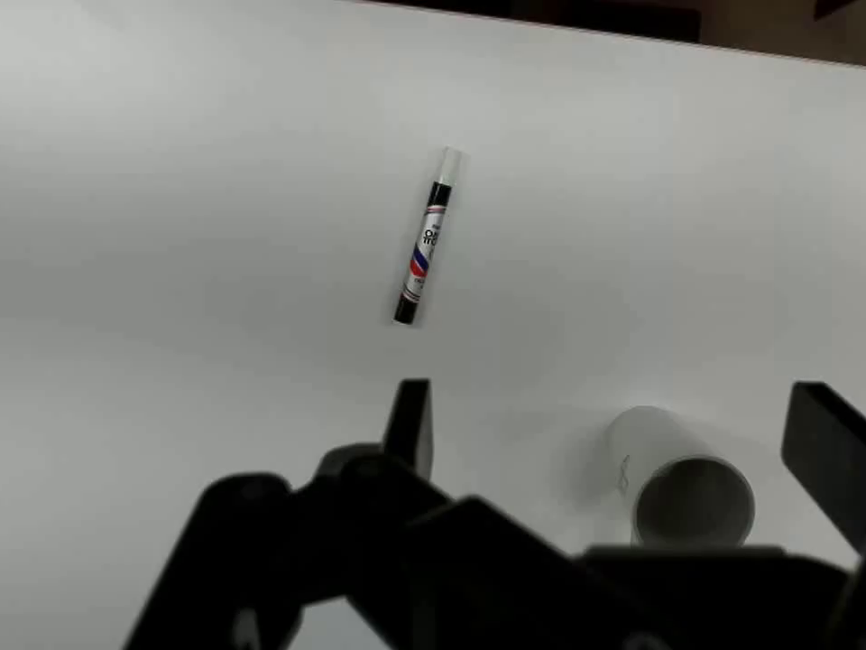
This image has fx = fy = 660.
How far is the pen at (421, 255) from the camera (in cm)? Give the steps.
True size ~ 14.1 cm
Endpoints: (403, 322), (452, 149)
Size in the image = sqrt((452 - 403)**2 + (322 - 149)**2) = 180 px
Depth = focal length * true size / size in the image = 660 * 14.1 / 180 = 51.7 cm
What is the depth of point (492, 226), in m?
0.532
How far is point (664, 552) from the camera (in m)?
0.099
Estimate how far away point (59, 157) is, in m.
0.510
